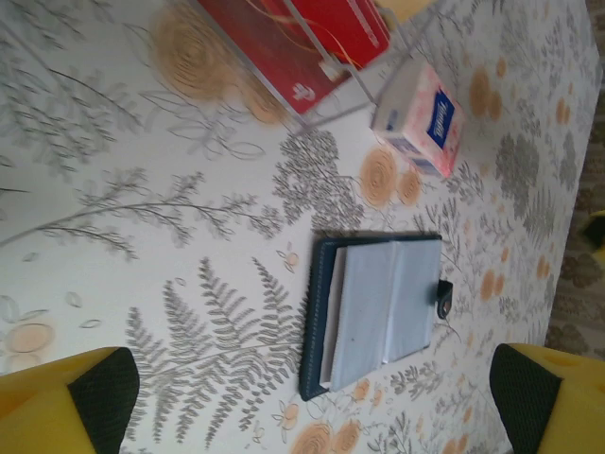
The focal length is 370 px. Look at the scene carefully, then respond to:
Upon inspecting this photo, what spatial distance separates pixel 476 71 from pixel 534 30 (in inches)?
6.24

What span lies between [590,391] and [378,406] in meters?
0.267

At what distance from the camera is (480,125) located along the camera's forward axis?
0.360 m

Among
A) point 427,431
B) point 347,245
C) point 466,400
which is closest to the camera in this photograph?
point 347,245

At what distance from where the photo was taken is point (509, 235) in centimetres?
46.3

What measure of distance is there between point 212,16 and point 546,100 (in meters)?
0.503

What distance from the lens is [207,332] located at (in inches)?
7.19

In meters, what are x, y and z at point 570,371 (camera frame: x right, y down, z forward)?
(0.052, 0.028, 0.072)

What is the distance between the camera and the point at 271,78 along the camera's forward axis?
0.573 feet

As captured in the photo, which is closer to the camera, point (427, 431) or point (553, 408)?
point (553, 408)

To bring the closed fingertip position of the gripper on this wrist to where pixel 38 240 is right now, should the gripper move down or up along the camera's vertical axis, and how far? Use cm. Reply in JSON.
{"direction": "up", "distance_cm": 3.0}

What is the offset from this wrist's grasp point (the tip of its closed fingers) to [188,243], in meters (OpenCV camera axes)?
(-0.056, -0.027, 0.075)

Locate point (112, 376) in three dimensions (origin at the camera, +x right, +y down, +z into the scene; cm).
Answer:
(-4.4, 3.4, 8.3)

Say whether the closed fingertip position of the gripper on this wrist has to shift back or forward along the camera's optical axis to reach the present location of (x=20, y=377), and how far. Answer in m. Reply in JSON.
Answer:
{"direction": "back", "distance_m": 0.020}

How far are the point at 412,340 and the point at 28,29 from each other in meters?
0.304

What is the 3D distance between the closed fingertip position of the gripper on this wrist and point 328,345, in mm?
146

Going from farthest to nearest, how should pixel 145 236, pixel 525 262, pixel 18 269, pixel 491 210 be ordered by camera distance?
pixel 525 262 > pixel 491 210 > pixel 145 236 > pixel 18 269

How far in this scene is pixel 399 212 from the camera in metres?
0.284

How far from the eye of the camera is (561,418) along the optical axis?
68mm

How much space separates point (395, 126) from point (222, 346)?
16.6 centimetres

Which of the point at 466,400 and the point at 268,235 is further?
the point at 466,400

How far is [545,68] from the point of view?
469 millimetres

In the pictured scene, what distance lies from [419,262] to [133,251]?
21.7 centimetres

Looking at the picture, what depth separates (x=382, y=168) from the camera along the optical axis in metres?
0.261

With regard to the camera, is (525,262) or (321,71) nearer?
(321,71)

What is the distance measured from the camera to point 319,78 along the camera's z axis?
0.583 feet

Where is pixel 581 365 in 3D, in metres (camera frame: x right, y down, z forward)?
(0.057, 0.028, 0.075)
